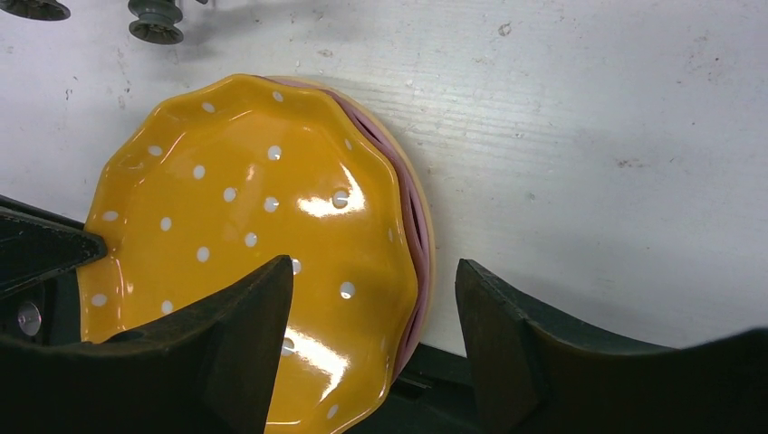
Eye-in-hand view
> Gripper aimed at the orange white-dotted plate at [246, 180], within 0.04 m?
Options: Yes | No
No
